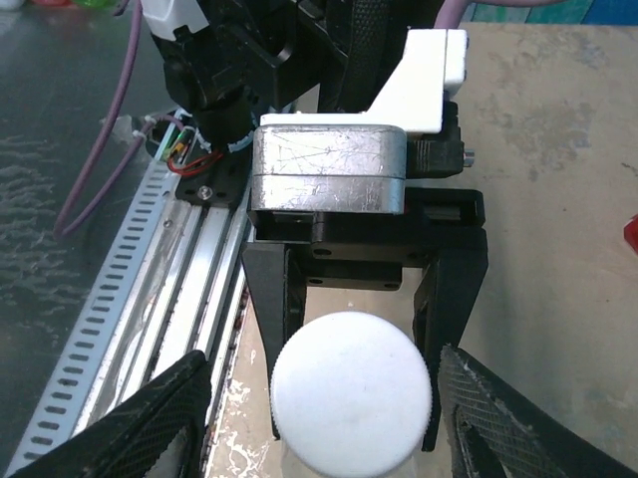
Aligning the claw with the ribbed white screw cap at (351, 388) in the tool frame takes 0.6 centimeters to the right and 0.1 centimeters down.
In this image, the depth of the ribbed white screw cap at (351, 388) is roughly 9.2 centimeters.
